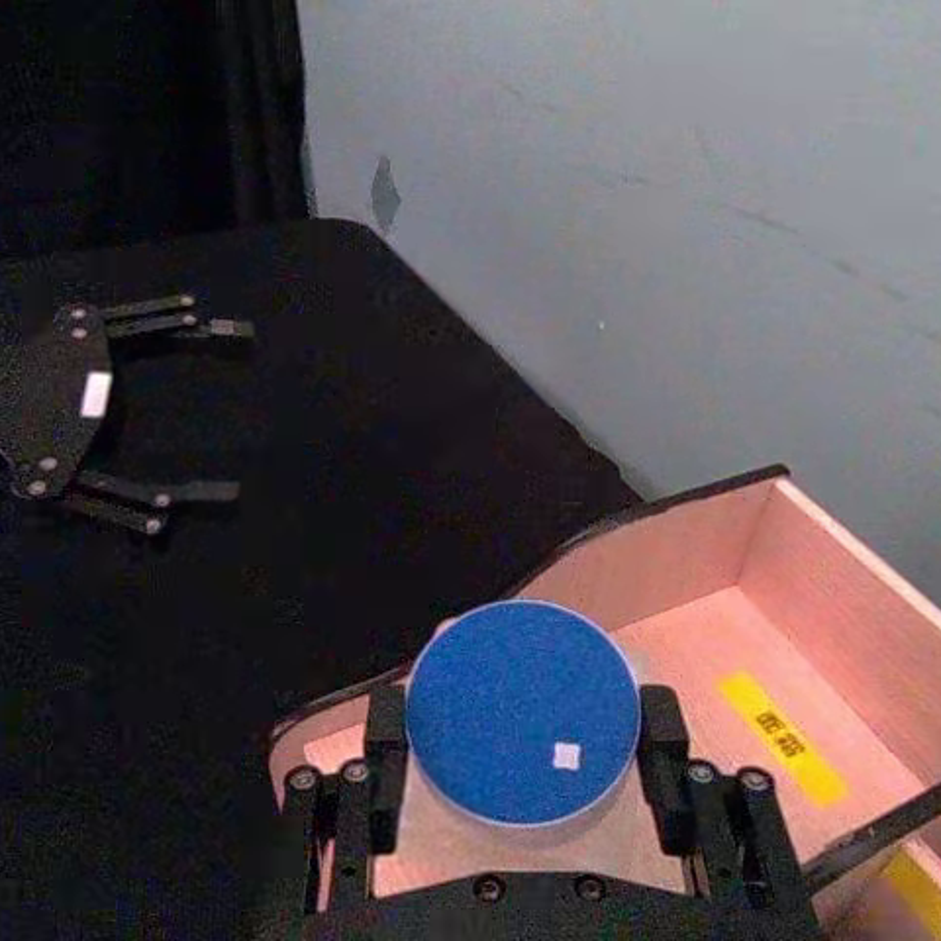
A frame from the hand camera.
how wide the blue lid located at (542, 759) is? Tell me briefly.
The breadth of the blue lid located at (542, 759) is about 4.6 cm.
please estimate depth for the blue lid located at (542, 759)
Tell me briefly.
The depth of the blue lid located at (542, 759) is 15.0 cm.
